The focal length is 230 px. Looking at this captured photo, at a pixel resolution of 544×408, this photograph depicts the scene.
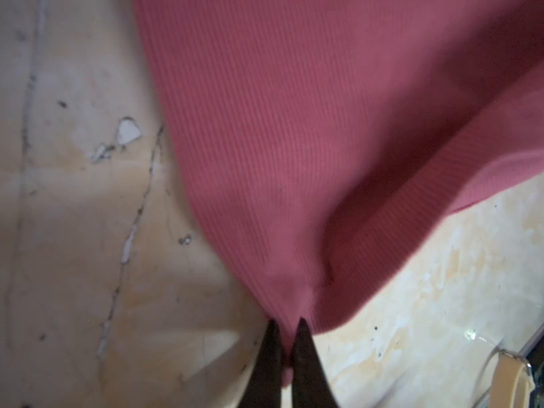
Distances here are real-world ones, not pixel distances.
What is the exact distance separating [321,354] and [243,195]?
3.32 inches

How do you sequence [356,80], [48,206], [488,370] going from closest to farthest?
[48,206], [356,80], [488,370]

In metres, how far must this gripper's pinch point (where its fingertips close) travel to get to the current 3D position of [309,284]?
0.02

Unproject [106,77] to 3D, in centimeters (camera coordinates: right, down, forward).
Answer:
(-4.5, -3.3, 6.5)

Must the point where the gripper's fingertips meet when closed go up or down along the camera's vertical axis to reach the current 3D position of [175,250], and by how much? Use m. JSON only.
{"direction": "up", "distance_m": 0.035}

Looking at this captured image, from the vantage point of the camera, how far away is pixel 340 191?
0.10 meters

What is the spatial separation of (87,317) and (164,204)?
0.124 ft

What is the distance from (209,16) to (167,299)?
0.275 ft

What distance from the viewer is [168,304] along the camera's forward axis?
80 millimetres

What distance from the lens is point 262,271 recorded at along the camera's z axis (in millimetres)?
88

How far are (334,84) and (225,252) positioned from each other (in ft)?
0.23

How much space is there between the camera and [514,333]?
0.21 meters

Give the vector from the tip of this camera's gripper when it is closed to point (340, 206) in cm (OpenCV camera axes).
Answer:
(2.5, -4.8, 0.4)

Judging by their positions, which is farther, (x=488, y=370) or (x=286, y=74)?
(x=488, y=370)

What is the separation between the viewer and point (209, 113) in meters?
0.07

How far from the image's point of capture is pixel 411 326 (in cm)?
13.8

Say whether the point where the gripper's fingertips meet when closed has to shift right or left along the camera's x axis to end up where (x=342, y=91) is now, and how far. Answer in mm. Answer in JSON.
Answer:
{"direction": "right", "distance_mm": 21}

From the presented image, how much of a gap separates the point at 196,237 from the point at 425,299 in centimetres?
14.5

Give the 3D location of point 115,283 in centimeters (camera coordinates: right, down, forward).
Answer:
(-4.8, 2.3, 7.3)

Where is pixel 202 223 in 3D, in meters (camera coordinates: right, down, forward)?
(-0.023, 0.006, 0.079)

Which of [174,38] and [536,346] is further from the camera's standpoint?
[536,346]

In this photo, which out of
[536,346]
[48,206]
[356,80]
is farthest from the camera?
[536,346]

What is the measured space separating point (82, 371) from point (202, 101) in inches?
3.35

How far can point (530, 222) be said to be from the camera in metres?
0.19

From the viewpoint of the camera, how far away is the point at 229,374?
0.303ft

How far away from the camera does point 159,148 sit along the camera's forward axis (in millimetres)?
72

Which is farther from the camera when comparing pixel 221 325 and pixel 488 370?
pixel 488 370
